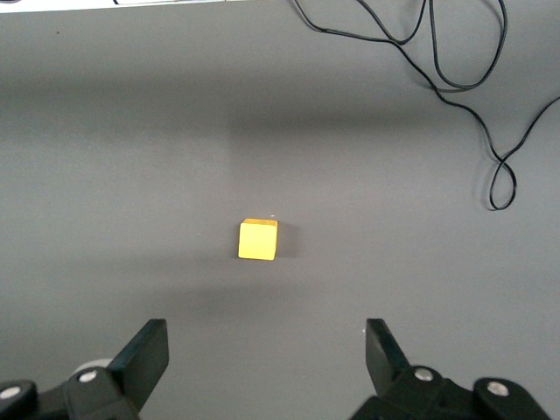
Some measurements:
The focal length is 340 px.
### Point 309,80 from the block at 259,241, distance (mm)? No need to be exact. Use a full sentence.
The distance of point 309,80 from the block at 259,241 is about 250 mm.

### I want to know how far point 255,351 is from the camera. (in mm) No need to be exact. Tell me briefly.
Point 255,351 appears at a camera distance of 547 mm.

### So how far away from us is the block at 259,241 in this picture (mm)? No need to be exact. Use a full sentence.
Seen from the camera, the block at 259,241 lies at a depth of 478 mm.

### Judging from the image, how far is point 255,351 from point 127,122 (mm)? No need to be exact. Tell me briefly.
As the crow flies, point 255,351 to point 127,122 is 413 mm.

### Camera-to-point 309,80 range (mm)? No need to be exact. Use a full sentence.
The estimated depth of point 309,80 from the camera is 505 mm.

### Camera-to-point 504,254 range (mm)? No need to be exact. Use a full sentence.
Relative to the camera, point 504,254 sits at a depth of 519 mm.

